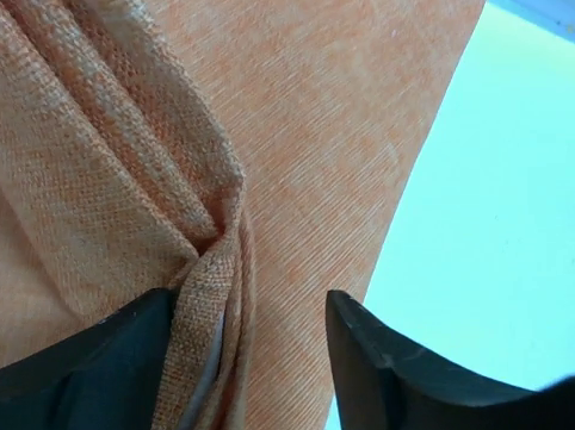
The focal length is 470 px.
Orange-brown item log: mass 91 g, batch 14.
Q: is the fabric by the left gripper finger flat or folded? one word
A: Folded
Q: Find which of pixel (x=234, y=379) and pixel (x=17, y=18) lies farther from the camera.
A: That's pixel (x=234, y=379).
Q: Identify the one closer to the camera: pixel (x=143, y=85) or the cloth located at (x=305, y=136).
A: Pixel (x=143, y=85) is closer to the camera.
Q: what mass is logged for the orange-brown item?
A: Its logged mass is 91 g.
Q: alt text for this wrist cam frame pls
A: Dark gripper fingers at a bunched-up orange-brown cloth, with a pale cyan surface on the right.
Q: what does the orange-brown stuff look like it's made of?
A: Woven fabric
